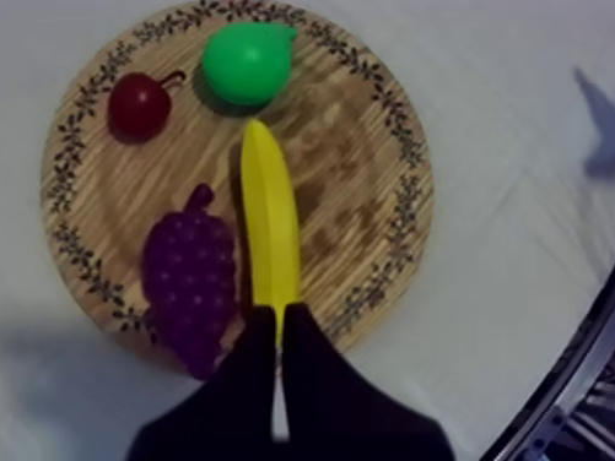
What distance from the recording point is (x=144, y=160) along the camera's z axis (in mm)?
372

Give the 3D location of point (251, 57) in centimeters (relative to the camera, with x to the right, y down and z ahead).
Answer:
(-4.2, -13.3, 34.4)

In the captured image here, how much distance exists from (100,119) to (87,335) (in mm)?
179

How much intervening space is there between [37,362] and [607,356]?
1.877ft

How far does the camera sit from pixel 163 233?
1.069 ft

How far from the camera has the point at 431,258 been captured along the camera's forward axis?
0.407 m

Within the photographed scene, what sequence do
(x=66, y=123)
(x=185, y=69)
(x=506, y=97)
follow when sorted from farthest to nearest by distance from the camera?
(x=506, y=97) → (x=185, y=69) → (x=66, y=123)

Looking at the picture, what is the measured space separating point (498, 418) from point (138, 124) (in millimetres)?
407

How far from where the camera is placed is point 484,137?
1.431 feet

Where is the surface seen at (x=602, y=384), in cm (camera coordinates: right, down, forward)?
(33.6, 17.1, 44.1)

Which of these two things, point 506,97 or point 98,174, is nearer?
point 98,174

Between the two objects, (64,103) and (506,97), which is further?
(506,97)

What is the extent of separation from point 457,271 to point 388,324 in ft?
0.261

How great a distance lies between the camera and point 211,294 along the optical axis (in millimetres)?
322

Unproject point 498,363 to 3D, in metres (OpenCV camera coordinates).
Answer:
(0.178, 0.121, 0.401)

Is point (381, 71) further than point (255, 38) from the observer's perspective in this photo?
Yes

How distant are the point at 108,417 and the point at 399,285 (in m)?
0.261

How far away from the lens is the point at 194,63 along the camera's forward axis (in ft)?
1.287

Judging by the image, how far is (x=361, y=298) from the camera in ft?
1.258

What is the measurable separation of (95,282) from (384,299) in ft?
0.761

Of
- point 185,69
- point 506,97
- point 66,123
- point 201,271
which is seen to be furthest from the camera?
point 506,97

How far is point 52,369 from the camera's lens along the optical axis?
32.9cm

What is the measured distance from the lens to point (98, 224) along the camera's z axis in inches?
13.79
